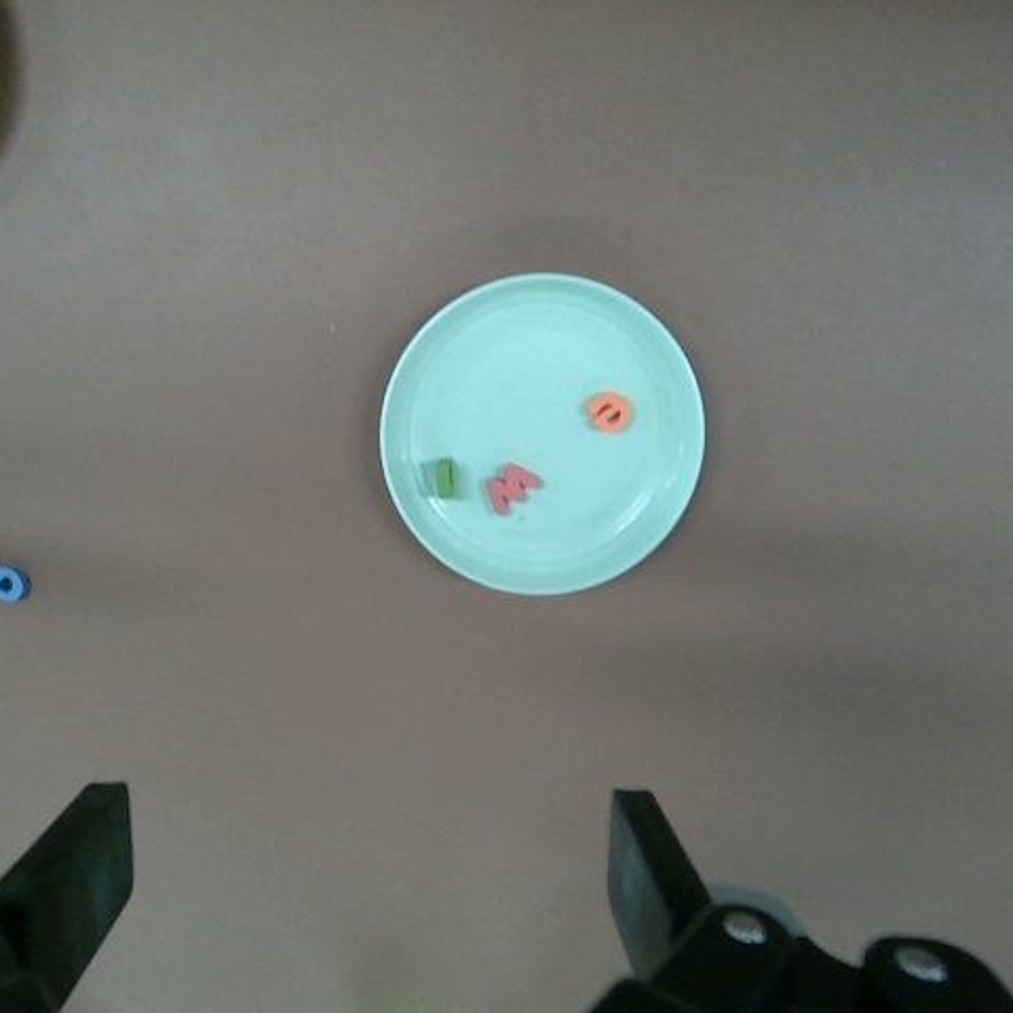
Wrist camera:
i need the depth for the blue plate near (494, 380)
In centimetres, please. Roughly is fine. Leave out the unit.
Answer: 52
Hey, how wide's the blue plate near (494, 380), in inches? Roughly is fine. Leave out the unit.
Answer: 8
